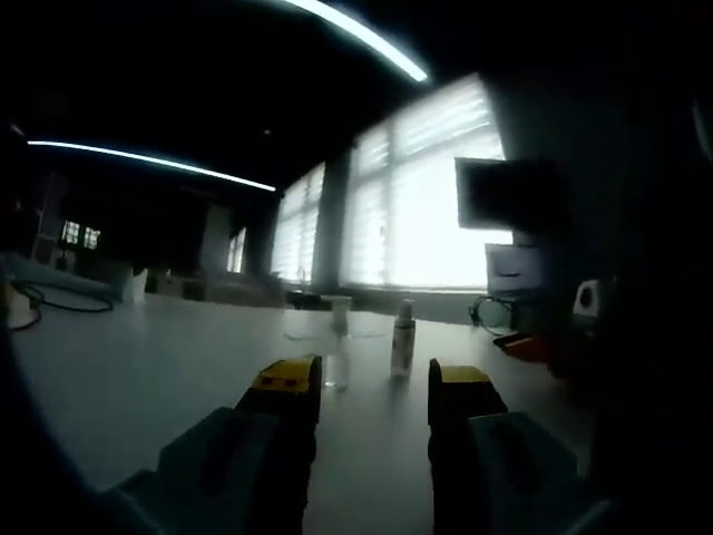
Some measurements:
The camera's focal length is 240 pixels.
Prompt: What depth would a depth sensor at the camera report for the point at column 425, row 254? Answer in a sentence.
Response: As far as I can tell, the point at column 425, row 254 is 159.0 centimetres from the camera.

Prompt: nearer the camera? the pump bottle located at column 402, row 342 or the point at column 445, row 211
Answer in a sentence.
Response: Looking at the pump bottle located at column 402, row 342 and the point at column 445, row 211, the camera sits closer to the pump bottle located at column 402, row 342.

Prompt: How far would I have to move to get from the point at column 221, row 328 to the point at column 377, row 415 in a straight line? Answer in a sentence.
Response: Taking depth into account, the point at column 221, row 328 and the point at column 377, row 415 are 49.6 centimetres apart.

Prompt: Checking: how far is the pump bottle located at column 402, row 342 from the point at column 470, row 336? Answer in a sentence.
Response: The actual distance between the pump bottle located at column 402, row 342 and the point at column 470, row 336 is close to 46.6 centimetres.

